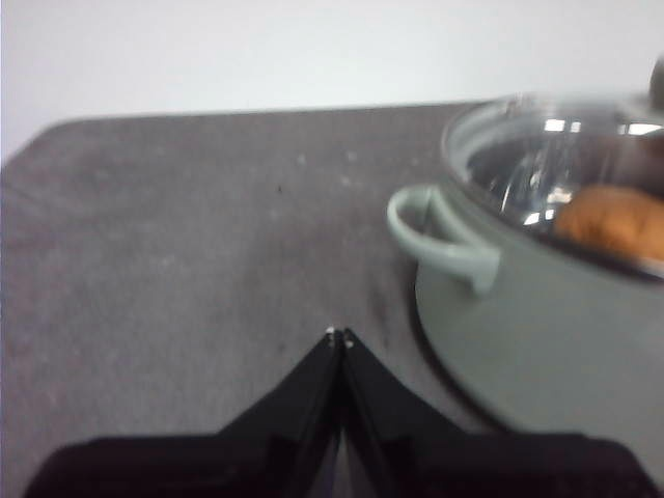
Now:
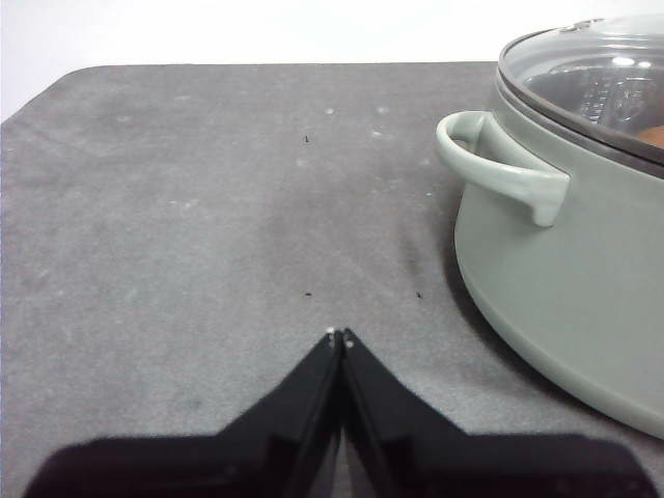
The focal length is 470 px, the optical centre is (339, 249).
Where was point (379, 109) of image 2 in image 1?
[348, 156]
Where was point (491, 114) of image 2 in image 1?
[437, 187]
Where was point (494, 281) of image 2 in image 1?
[447, 336]
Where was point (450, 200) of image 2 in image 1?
hidden
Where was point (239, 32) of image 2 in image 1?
[213, 83]
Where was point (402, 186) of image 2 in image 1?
[369, 235]
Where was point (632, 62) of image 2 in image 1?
[567, 126]
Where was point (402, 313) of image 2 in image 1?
hidden
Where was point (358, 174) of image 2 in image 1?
[328, 224]
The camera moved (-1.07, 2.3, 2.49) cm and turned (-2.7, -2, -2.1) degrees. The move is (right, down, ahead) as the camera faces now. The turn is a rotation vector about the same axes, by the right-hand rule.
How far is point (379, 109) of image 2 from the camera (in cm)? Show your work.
In image 1: (348, 156)
Lens distortion: small
Without the rotation = (348, 156) rotated by (2.7, 2, 2.1) degrees = (368, 133)
Parallax in y = 133 − 109 = 24 px
Pixels from centre = 133 − 249 = -116 px
Depth = (focal length × move down − pixels from centre × move ahead) / parallax = (470 × 2.3 − (-116) × 2.49) / 24 = (1081 − (-288.84)) / 24 = 1369.84 / 24 = 57.1 cm
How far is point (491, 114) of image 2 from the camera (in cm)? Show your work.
In image 1: (437, 187)
Lens distortion: small
Without the rotation = (437, 187) rotated by (2.7, 2, 2.1) degrees = (458, 168)
Parallax in y = 168 − 114 = 54 px
Pixels from centre = 168 − 249 = -81 px
Depth = (focal length × move down − pixels from centre × move ahead) / parallax = (470 × 2.3 − (-81) × 2.49) / 54 = (1081 − (-201.69)) / 54 = 1282.69 / 54 = 23.8 cm
